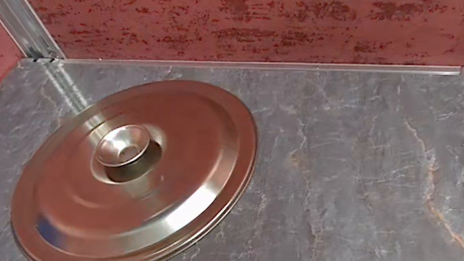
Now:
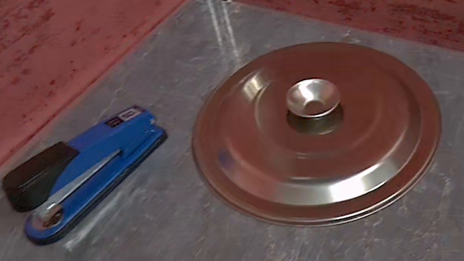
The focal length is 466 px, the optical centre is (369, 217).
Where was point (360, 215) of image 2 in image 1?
[177, 250]
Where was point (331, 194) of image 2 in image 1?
[148, 237]
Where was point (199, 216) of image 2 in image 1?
out of view
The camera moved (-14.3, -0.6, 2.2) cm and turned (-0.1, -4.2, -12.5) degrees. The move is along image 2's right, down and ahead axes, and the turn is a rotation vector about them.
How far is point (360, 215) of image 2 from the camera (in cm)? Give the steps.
In image 1: (177, 250)
Lens distortion: small
Corrected for the turn = (177, 250) rotated by (0.1, 4.2, 12.5) degrees = (213, 211)
Parallax in x = 213 - 360 = -147 px
Pixels from centre = 213 - 369 = -156 px
Depth = (focal length · move right - pixels from centre · move ahead) / parallax = (466 · (-14.3) - (-156) · 2.2) / (-147) = (-6663.8 - (-343.2)) / (-147) = -6320.6 / (-147) = 43.0 cm
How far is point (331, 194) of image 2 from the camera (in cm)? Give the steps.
In image 1: (148, 237)
Lens distortion: small
Corrected for the turn = (148, 237) rotated by (0.1, 4.2, 12.5) degrees = (189, 192)
Parallax in x = 189 - 331 = -142 px
Pixels from centre = 189 - 369 = -180 px
Depth = (focal length · move right - pixels from centre · move ahead) / parallax = (466 · (-14.3) - (-180) · 2.2) / (-142) = (-6663.8 - (-396)) / (-142) = -6267.8 / (-142) = 44.1 cm
